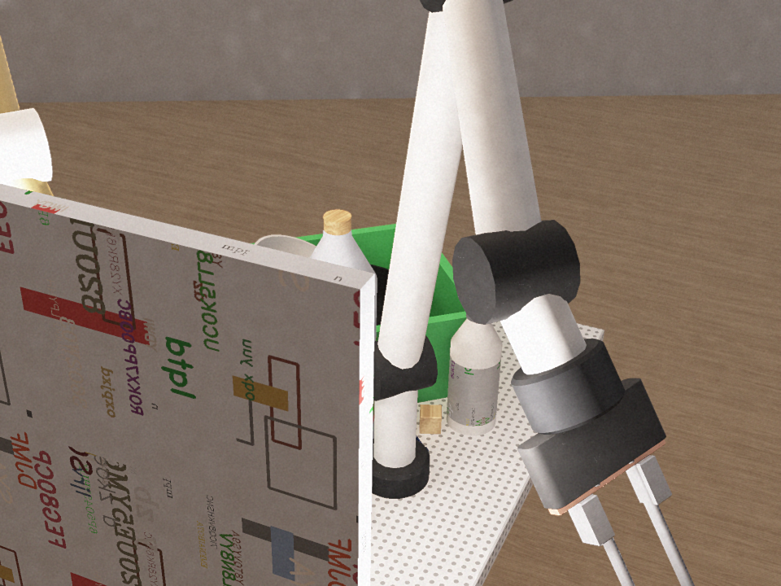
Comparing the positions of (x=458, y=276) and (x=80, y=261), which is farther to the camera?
(x=458, y=276)

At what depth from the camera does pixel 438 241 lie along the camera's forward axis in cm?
109.9

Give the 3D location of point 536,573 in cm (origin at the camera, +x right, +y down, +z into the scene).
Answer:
(30.1, 57.8, 232.8)

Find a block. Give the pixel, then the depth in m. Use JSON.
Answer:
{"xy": [430, 419], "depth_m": 1.386}

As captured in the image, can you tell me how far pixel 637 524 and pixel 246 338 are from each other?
75.51 inches

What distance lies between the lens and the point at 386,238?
5.270 ft

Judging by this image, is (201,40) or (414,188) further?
(201,40)

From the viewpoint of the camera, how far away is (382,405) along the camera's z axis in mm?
1250

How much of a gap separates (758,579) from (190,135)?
2.66m

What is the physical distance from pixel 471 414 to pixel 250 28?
10.664ft

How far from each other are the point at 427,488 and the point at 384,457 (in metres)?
0.07

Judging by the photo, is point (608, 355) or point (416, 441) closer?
point (608, 355)

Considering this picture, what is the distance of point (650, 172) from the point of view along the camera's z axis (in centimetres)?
399.2

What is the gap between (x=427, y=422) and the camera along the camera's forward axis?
1.39 m

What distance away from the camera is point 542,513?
8.139ft

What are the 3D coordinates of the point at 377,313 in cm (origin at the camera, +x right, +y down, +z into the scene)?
(-1.8, 2.9, 158.1)

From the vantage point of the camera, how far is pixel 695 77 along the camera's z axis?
15.098 feet

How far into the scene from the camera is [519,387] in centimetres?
80.0
